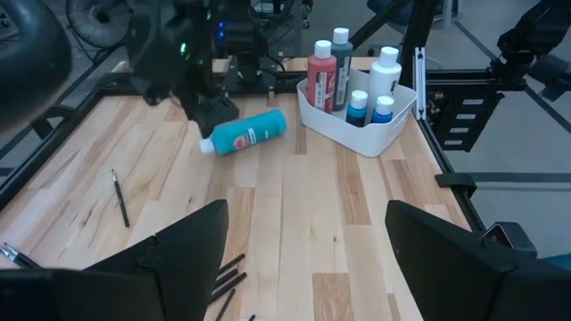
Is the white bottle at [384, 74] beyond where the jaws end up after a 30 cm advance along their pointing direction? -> Yep
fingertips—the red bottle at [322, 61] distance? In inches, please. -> Around 17.2 in
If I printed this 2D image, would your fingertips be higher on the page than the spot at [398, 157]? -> Nope
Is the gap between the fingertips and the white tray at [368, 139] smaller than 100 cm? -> Yep
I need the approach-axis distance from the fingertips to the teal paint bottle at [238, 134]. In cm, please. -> Around 41.3 cm
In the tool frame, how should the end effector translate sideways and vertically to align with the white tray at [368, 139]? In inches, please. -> Right: 5.0 in, then down: 3.0 in
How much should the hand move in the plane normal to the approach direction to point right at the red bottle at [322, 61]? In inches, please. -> Right: 1.9 in, then up: 2.0 in
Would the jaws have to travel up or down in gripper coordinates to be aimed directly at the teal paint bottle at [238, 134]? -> Down
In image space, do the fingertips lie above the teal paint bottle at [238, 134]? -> Nope
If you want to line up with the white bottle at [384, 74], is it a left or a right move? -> Right
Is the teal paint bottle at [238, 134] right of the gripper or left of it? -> Left
